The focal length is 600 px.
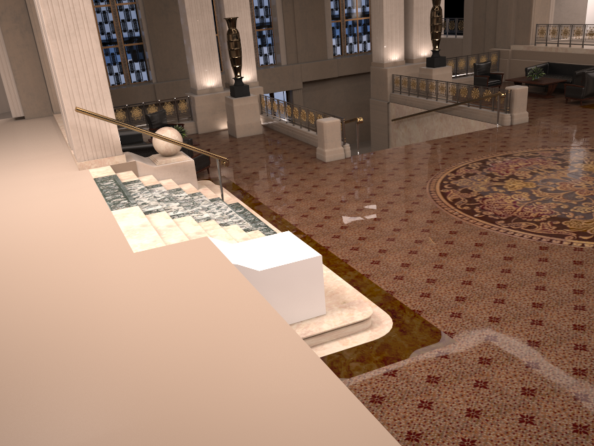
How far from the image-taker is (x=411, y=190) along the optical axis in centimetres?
1023

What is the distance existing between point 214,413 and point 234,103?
12.5 meters

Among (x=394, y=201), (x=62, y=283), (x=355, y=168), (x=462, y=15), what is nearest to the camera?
(x=62, y=283)

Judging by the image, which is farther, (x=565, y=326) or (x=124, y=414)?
(x=565, y=326)

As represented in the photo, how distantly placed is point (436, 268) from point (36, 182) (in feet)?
19.4

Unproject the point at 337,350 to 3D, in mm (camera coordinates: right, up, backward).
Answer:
(396, -1236, -5730)

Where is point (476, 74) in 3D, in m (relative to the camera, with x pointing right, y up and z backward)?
(5.43, 4.47, -18.67)

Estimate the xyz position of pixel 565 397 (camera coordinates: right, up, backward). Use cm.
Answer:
(219, -142, -480)

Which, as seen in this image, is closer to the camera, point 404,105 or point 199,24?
point 199,24

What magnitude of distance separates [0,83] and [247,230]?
1659 centimetres

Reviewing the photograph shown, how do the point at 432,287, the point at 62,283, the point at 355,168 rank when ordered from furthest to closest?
1. the point at 355,168
2. the point at 432,287
3. the point at 62,283

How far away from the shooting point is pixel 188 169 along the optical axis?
33.2ft

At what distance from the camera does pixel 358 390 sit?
511 cm

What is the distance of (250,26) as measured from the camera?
54.0ft

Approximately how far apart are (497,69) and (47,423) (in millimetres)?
19692

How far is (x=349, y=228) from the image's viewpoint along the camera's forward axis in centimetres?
879

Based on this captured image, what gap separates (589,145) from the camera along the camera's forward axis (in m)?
12.0

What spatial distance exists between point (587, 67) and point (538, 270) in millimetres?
12358

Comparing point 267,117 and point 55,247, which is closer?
point 55,247

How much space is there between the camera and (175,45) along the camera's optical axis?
22284 mm

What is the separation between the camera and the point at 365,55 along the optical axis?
25231 millimetres

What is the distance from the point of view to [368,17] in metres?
25.8

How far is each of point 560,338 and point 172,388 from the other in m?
3.81
